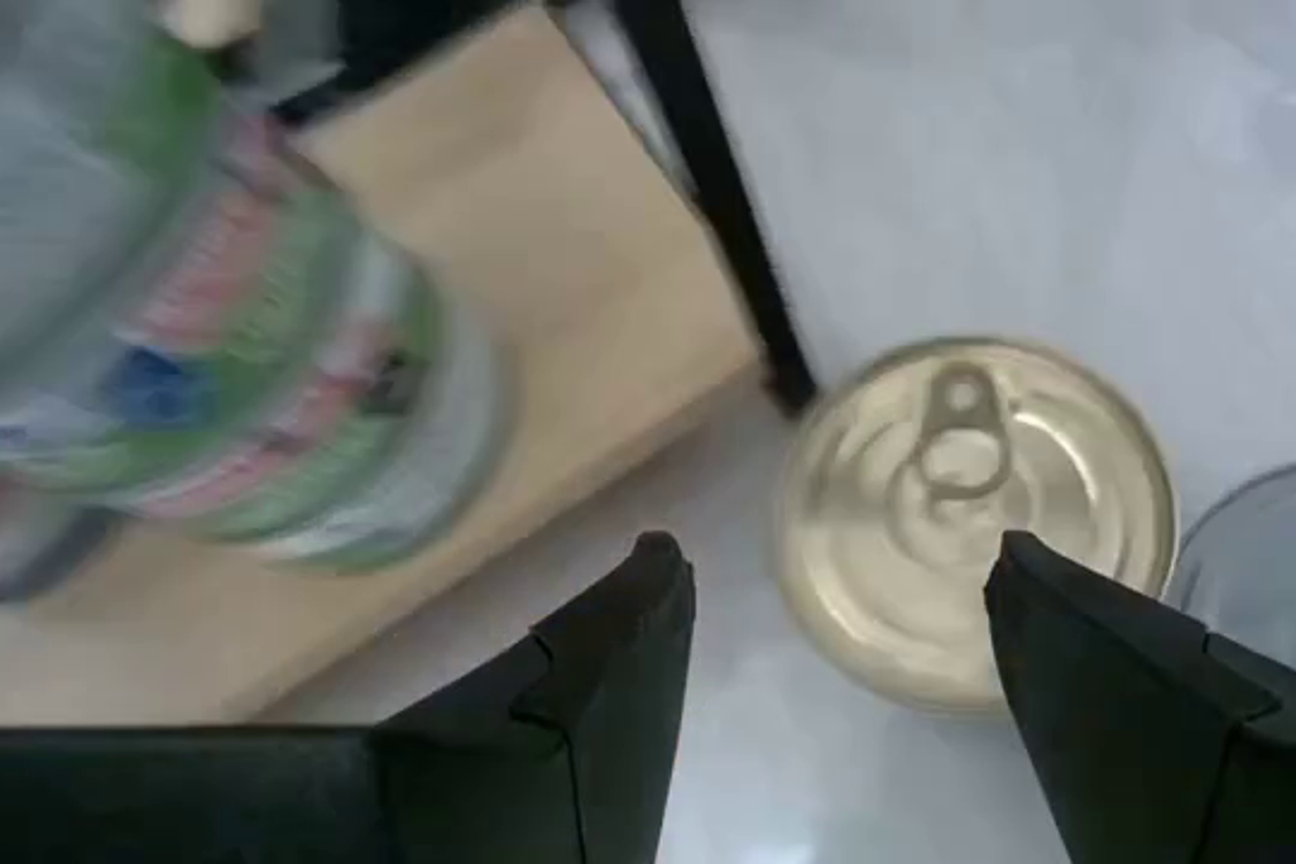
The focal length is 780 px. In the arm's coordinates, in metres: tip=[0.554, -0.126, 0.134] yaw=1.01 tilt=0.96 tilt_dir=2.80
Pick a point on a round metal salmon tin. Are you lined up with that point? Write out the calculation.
Round metal salmon tin: pixel (975, 442)
Spot straight below the gripper: (896, 674)
Error right in the image ~ 0.022 m
Error up in the image ~ 0.044 m
Image right, in the arm's axes = (cos(yaw), sin(yaw)) = (cos(1.01), sin(1.01)) = (0.532, 0.847)
Image up, in the arm's axes = (-sin(yaw), cos(yaw)) = (-0.847, 0.532)
Move = error right * image right + error up * image up = 0.022 * (0.532, 0.847) + 0.044 * (-0.847, 0.532) = (-0.026, 0.042) m
Target = tip + move = (0.554, -0.126) + (-0.026, 0.042) = (0.528, -0.084) m
Distance to move = sqrt((-0.026)**2 + 0.042**2) = 0.049 m
Lined up (within 0.02 m)? 0.049 >= 0.02, so no
